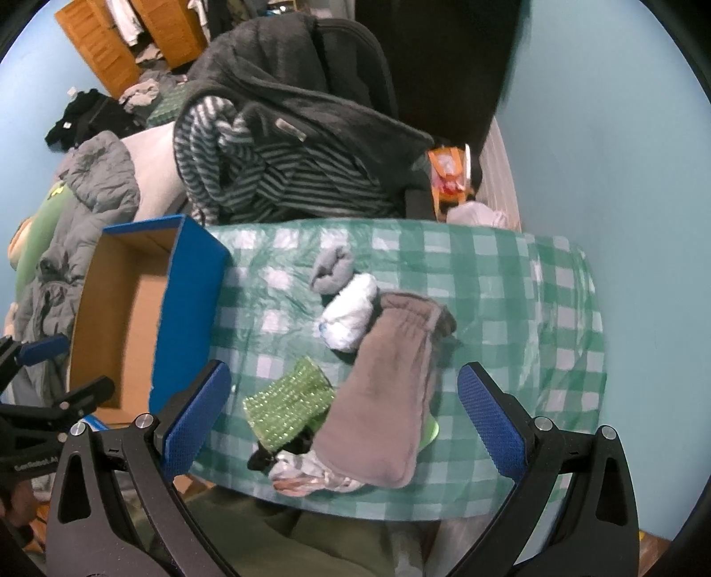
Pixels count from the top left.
I want to know how far point (x=522, y=133) is from the camera. I need it in m.
0.575m
How far is it from point (x=501, y=213) over to point (x=497, y=336) (m)?
0.503m
How far into the scene is point (x=405, y=184), counting from the camera (m)?
0.474m
How far away from the viewer does point (x=455, y=359) sit (m)?
0.302m
distance from camera to point (x=455, y=214) (m)?
0.739m
